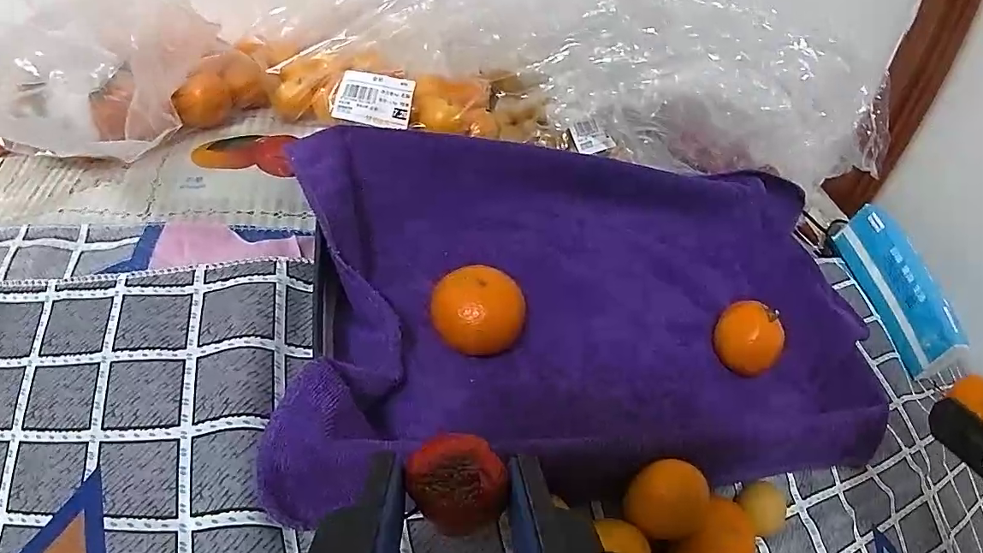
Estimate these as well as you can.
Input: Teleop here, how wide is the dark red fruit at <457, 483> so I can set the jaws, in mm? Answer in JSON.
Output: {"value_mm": 22}
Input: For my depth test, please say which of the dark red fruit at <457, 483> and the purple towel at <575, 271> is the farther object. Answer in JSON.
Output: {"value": "purple towel"}
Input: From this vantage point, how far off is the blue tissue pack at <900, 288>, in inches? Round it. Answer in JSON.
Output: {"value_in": 13}
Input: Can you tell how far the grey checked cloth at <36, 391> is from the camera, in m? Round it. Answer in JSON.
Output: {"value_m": 0.18}
